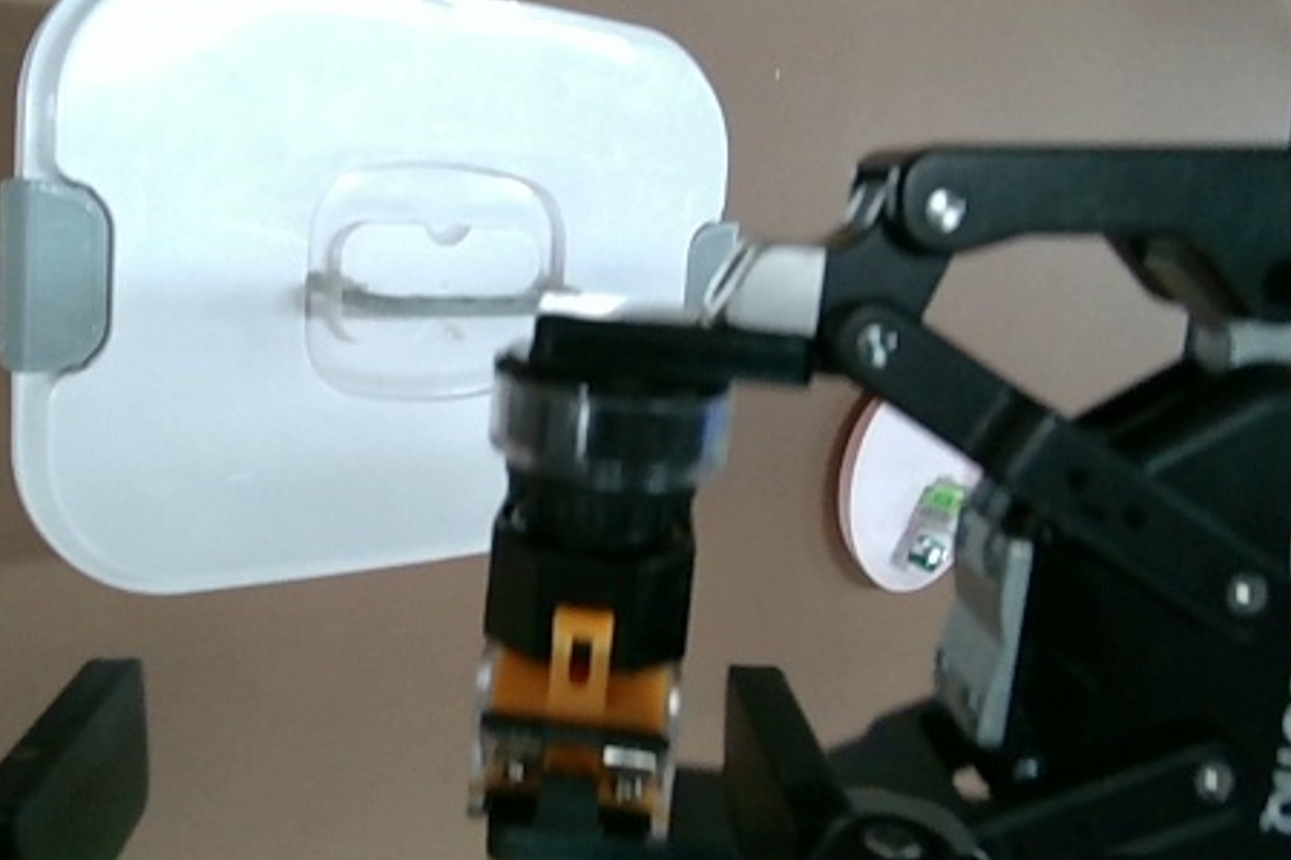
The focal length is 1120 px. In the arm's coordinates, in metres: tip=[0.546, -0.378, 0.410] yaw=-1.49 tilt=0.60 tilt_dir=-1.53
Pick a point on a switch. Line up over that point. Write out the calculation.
Switch: at (582, 662)
Going straight down, the gripper lands at: (433, 735)
Gap right in the image ~ 0.010 m
Gap up in the image ~ 0.016 m
Image right, in the arm's axes = (cos(yaw), sin(yaw)) = (cos(-1.49), sin(-1.49)) = (0.081, -0.997)
Image up, in the arm's axes = (-sin(yaw), cos(yaw)) = (0.997, 0.081)
Move = gap right * image right + gap up * image up = 0.010 * (0.081, -0.997) + 0.016 * (0.997, 0.081) = (0.017, -0.009) m
New position = tip + move = (0.546, -0.378) + (0.017, -0.009) = (0.563, -0.387) m
Length of the move = sqrt(0.017**2 + (-0.009)**2) = 0.019 m
Lined up before moving (within 0.02 m)? 0.019 < 0.02, so yes
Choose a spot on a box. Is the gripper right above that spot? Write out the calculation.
Box: at (208, 363)
Going straight down, the gripper lands at: (433, 735)
Gap right in the image ~ 0.060 m (measured parallel to the ground, though from here the point appears left of the landing spot)
Gap up in the image ~ 0.019 m
Image right, in the arm's axes = (cos(yaw), sin(yaw)) = (cos(-1.49), sin(-1.49)) = (0.081, -0.997)
Image up, in the arm's axes = (-sin(yaw), cos(yaw)) = (0.997, 0.081)
Move = gap right * image right + gap up * image up = 0.060 * (0.081, -0.997) + 0.019 * (0.997, 0.081) = (0.024, -0.058) m
New position = tip + move = (0.546, -0.378) + (0.024, -0.058) = (0.570, -0.436) m
Length of the move = sqrt(0.024**2 + (-0.058)**2) = 0.063 m
Lined up (within 0.02 m)? 0.063 >= 0.02, so no
